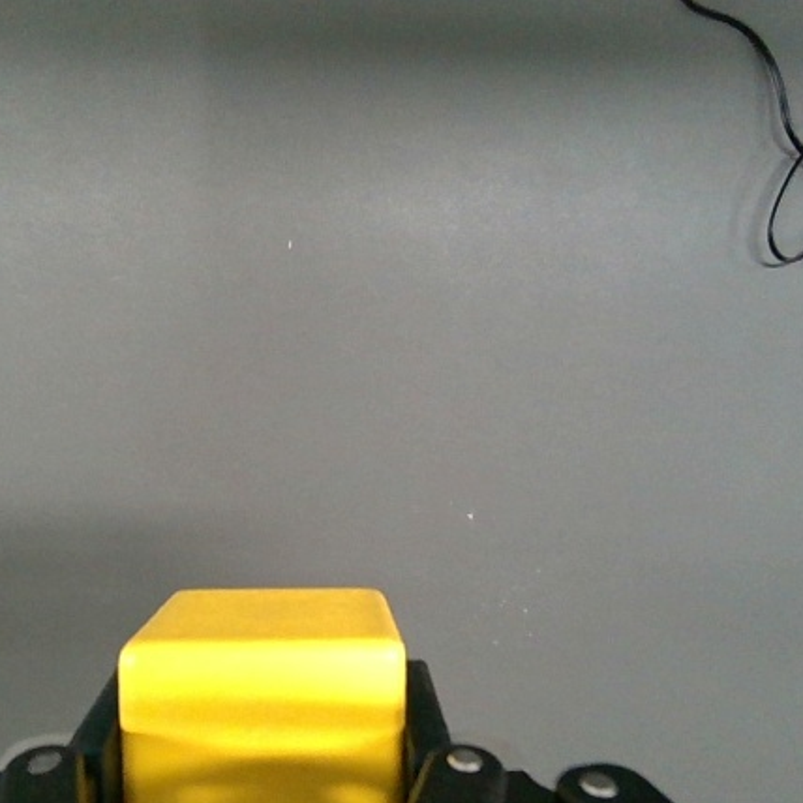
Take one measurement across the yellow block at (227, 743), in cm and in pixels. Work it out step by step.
True size ≈ 4.7 cm
Edges: (122, 743), (400, 743)
Apparent size = 400 − 122 = 278 px
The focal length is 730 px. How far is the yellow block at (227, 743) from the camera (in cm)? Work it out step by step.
Distance = focal length × true size ÷ apparent size = 730 × 4.7 ÷ 278 = 12.3 cm
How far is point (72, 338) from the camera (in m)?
0.520
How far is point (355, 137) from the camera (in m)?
0.492
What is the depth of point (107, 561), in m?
0.547
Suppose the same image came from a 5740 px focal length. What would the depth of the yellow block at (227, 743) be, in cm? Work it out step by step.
Distance = focal length × true size ÷ apparent size = 5740 × 4.7 ÷ 278 = 97.0 cm
